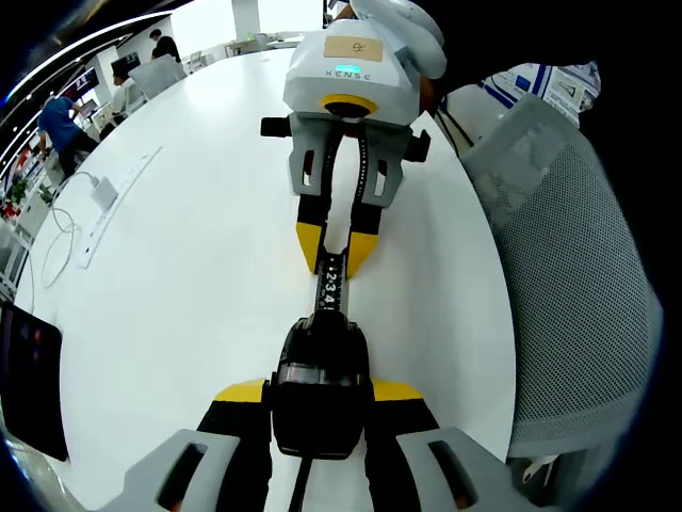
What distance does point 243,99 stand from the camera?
41.9 cm

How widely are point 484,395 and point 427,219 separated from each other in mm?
199

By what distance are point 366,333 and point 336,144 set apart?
0.152 m

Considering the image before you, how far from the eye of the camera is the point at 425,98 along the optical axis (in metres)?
0.117

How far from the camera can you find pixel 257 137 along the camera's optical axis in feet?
1.034

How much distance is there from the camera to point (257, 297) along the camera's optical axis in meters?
0.194

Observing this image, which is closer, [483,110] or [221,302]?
[221,302]

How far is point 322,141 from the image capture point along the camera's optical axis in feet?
0.473

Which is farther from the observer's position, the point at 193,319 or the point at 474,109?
the point at 474,109

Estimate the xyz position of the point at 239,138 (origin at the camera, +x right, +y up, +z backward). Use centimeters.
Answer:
(-15.0, 22.4, -31.8)

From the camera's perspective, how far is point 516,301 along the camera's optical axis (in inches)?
8.19

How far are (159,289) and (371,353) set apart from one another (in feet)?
0.724

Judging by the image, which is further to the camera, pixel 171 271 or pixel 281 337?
pixel 171 271

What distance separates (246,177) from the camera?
0.265 meters

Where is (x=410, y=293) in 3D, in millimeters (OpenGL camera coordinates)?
(76, -22, -198)

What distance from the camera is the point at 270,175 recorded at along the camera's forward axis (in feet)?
0.873

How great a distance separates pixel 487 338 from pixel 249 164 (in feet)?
1.170

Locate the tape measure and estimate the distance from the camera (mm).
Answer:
(321,373), 86 mm
